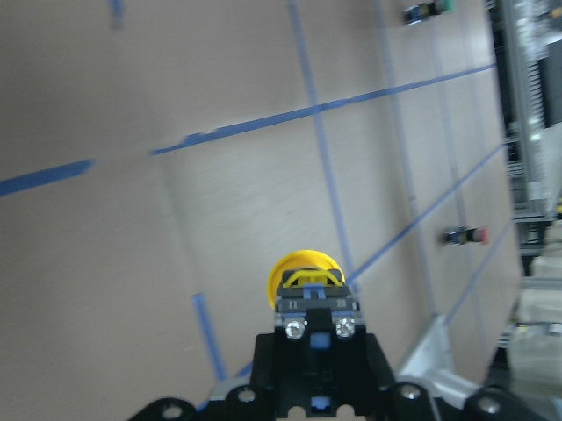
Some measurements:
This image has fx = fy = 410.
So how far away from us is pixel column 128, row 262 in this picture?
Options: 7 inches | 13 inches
13 inches

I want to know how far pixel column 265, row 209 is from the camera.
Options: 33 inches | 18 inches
18 inches

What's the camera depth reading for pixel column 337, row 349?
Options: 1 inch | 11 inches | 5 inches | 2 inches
5 inches

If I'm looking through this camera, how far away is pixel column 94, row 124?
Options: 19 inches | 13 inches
13 inches

